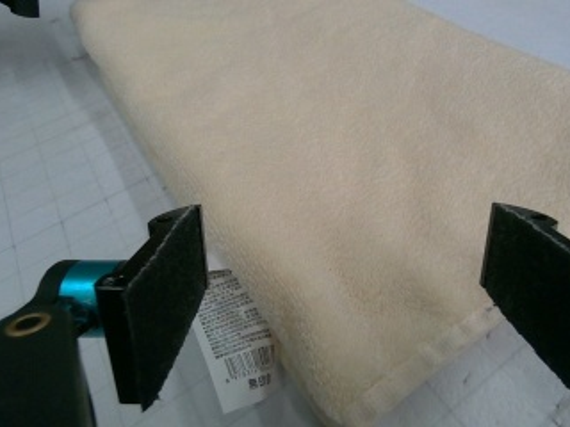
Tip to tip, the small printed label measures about 5.1 centimeters.
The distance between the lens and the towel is 20.6 centimeters.
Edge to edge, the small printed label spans 2.4 centimeters.
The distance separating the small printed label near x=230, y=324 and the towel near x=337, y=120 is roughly 12.0 centimeters.
